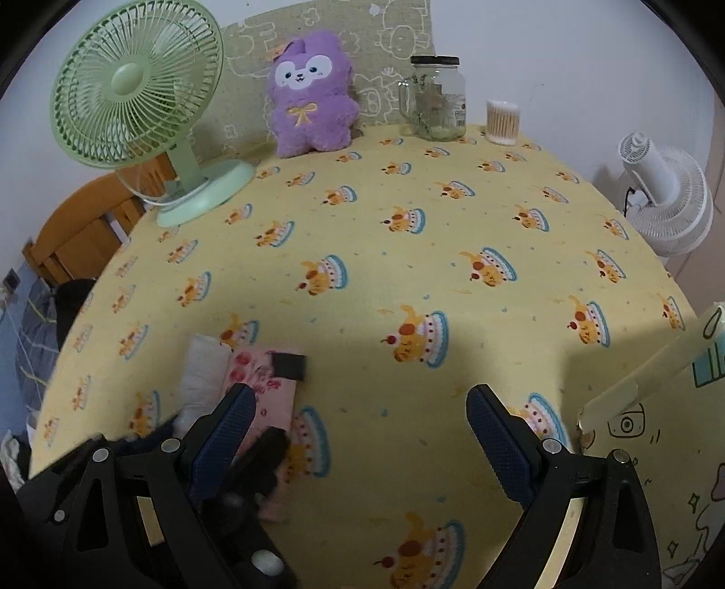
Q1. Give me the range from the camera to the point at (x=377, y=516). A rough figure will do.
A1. about 0.10m

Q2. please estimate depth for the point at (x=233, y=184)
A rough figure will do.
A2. about 0.33m

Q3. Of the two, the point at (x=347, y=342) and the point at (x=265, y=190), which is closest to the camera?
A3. the point at (x=347, y=342)

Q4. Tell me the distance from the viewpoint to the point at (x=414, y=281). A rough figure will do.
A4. about 0.18m

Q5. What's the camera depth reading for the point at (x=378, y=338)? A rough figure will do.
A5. about 0.16m

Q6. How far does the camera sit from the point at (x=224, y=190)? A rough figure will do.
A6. about 0.32m

